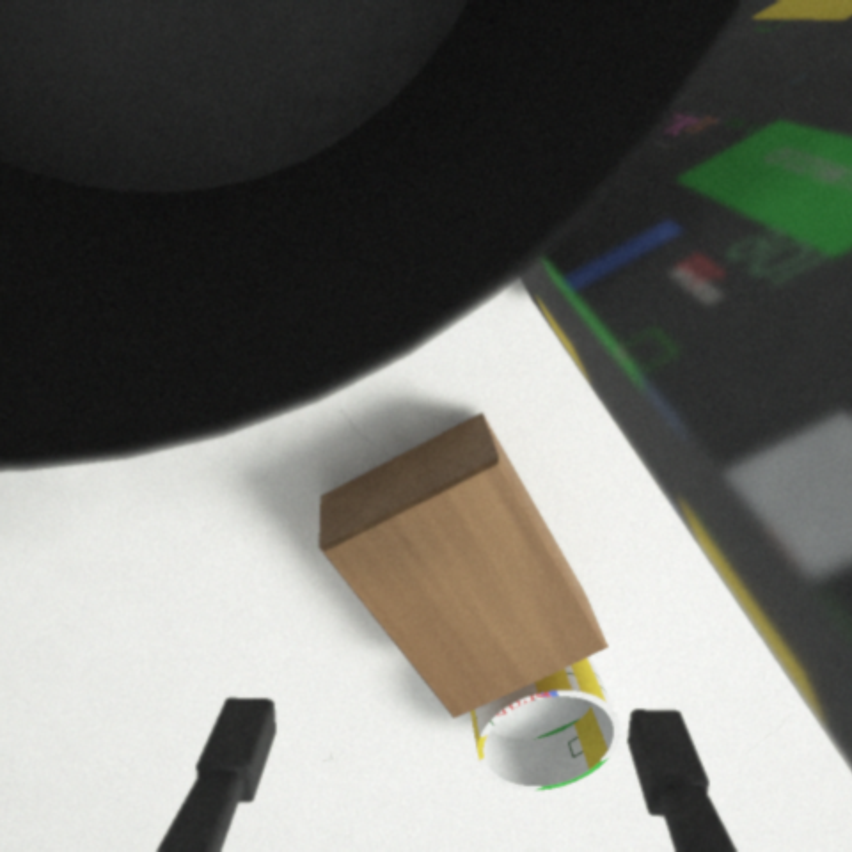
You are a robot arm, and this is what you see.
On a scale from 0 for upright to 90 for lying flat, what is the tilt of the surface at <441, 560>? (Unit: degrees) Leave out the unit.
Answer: 90
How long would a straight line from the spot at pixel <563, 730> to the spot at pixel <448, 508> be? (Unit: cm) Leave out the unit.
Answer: 10.1
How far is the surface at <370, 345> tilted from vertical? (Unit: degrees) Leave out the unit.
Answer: 2
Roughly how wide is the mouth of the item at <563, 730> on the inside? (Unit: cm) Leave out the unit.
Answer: 3.5
